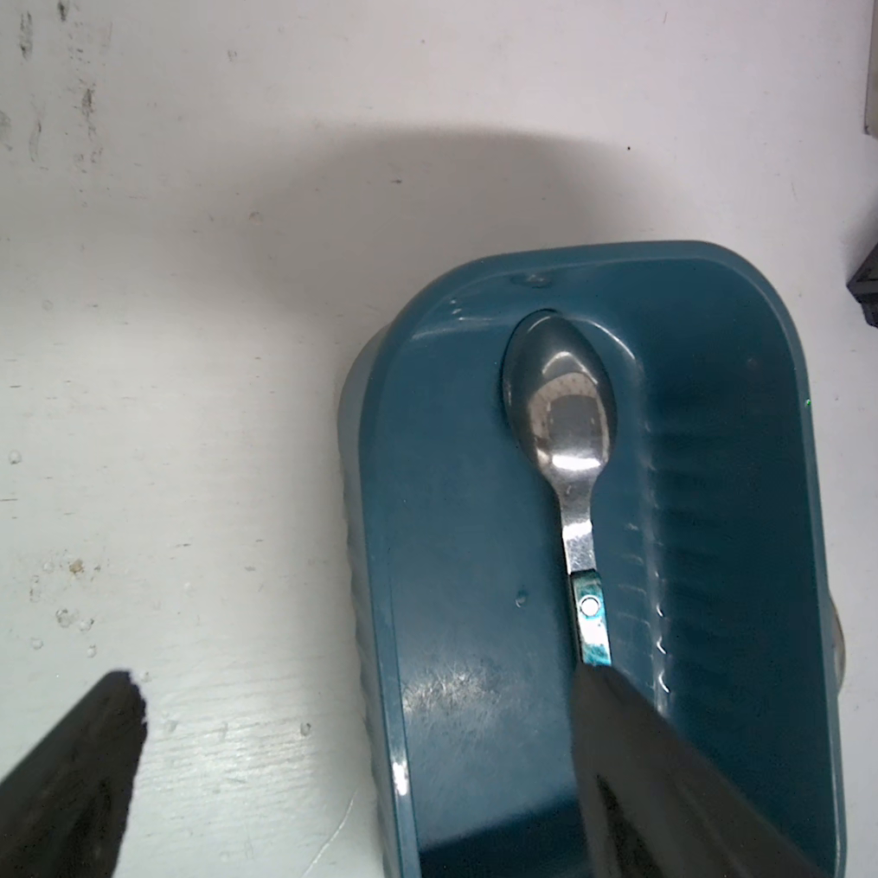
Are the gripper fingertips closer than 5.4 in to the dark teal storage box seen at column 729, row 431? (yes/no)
No.
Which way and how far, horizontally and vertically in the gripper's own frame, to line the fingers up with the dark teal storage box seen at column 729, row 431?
Right by 5.5 in; down by 1.3 in.
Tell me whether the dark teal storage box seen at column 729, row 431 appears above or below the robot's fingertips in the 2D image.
Above.
